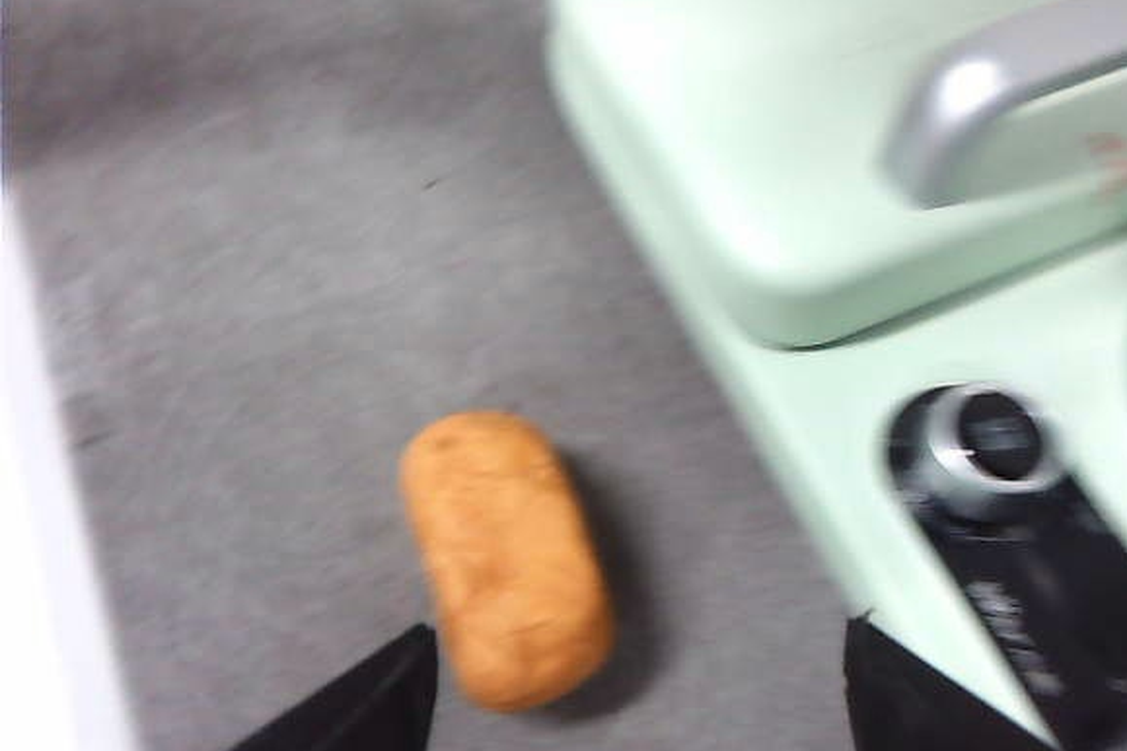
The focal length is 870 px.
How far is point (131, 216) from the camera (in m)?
0.348
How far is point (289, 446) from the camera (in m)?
0.306
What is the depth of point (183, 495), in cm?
29.8
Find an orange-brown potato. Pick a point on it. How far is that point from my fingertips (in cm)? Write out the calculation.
Where the fingertips would meet: at (645, 651), depth ≈ 12.3 cm
Orange-brown potato: at (503, 555), depth ≈ 24.0 cm
Forward = object depth - fingertip depth = 24.0 - 12.3 = 11.7 cm
Right of the fingertips ≈ -3.8 cm
Down from the fingertips ≈ 0.2 cm
Total distance = √(forward² + right² + down²) = √(11.7² + (-3.8)² + 0.2²) = 12.3 cm
